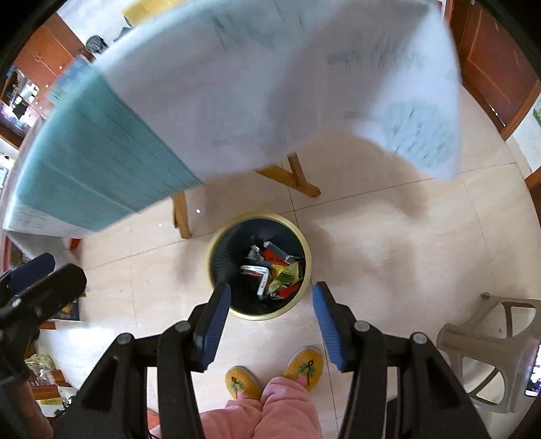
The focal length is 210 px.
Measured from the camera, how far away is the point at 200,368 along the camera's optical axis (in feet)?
0.212

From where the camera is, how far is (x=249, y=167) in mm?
213

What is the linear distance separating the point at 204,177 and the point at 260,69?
0.134 m

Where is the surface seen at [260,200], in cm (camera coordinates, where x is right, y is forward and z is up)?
(-3.9, 73.2, 11.4)

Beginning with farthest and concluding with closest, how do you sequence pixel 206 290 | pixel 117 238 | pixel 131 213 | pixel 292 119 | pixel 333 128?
pixel 117 238, pixel 206 290, pixel 131 213, pixel 333 128, pixel 292 119

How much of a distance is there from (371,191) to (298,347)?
58.5 cm

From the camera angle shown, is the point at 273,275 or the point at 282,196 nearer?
the point at 273,275

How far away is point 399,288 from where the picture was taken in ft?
1.866

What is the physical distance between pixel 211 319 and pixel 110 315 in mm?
1105

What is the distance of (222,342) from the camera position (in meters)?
0.638

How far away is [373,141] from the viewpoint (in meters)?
0.204

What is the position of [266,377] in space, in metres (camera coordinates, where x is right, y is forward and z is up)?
(-0.015, 0.579, -0.491)

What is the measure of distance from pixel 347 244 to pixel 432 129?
1.741ft

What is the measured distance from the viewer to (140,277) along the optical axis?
2.494 ft

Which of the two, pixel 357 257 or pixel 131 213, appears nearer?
pixel 131 213

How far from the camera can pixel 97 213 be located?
207 mm

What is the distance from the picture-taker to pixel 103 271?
0.820 metres

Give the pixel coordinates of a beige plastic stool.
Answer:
(500,351)
